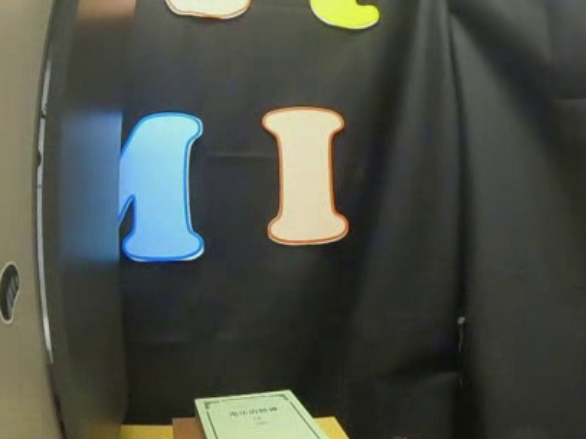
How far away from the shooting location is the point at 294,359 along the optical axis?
825 mm

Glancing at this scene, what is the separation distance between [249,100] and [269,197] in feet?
0.69

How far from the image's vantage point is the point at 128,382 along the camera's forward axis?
732mm

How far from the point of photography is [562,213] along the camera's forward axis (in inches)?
27.02

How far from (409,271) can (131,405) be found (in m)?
0.59

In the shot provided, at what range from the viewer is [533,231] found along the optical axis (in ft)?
2.38

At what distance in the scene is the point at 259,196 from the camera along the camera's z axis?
2.686 ft

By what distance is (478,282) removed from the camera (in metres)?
0.80

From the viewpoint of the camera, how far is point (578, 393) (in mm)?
605

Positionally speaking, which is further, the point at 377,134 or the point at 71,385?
the point at 377,134

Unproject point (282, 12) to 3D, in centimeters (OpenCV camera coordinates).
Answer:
(-1.6, -48.1, 85.5)

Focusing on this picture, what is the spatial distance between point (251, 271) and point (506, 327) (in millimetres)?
471

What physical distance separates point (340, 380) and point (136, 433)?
0.41 m

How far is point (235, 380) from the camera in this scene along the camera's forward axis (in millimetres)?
792

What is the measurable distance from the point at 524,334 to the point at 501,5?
2.427ft

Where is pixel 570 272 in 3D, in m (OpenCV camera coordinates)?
(0.461, 0.089, 0.660)

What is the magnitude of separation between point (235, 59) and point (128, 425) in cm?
79.7

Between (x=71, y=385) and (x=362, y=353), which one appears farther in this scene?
(x=362, y=353)

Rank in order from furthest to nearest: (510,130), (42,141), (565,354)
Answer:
(510,130), (565,354), (42,141)

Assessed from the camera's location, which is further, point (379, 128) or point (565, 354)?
point (379, 128)

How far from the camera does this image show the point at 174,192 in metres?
0.77

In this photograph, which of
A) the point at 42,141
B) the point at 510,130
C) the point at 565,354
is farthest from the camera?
the point at 510,130

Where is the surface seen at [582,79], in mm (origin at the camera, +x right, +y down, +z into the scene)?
(508, -290, 665)
